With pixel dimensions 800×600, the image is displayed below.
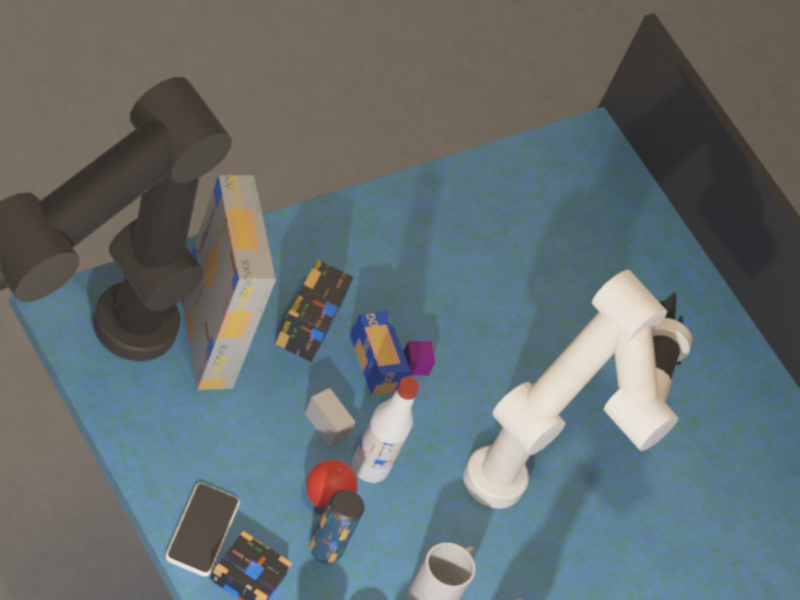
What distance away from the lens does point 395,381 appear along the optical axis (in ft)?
13.830

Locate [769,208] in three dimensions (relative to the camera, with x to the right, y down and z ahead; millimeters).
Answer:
(601, -149, 4392)

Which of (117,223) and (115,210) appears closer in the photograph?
(115,210)

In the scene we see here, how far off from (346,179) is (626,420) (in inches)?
57.30

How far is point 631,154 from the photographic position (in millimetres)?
4662

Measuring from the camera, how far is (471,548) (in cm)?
400.3

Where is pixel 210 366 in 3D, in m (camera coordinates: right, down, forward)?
(-0.288, 0.101, 4.102)

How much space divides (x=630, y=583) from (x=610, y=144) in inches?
34.09

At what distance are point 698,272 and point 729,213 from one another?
4.88 inches

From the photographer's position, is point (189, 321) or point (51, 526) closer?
point (189, 321)

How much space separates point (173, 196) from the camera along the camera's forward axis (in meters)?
3.831

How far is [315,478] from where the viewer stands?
13.272ft

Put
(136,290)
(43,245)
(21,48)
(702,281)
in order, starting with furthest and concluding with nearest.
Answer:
(21,48), (702,281), (136,290), (43,245)

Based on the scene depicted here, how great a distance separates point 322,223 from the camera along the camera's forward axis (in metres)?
4.399

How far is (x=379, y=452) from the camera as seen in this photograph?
407.1 cm

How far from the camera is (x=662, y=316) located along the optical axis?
12.953 ft

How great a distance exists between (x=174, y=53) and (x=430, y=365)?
1.333 m
